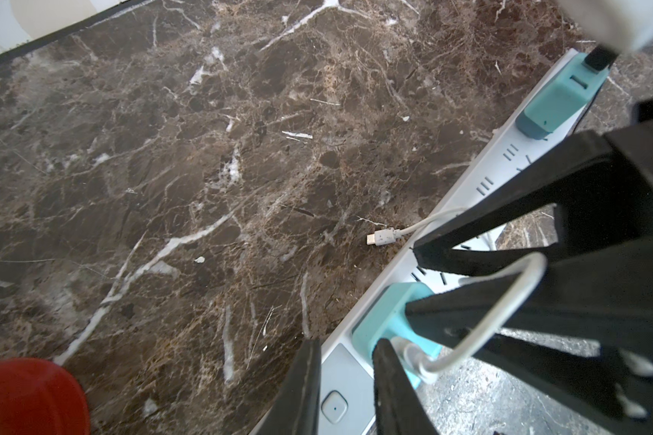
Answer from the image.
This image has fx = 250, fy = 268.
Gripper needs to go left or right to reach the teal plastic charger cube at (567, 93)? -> Right.
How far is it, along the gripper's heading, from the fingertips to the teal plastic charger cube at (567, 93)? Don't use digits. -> Five inches.
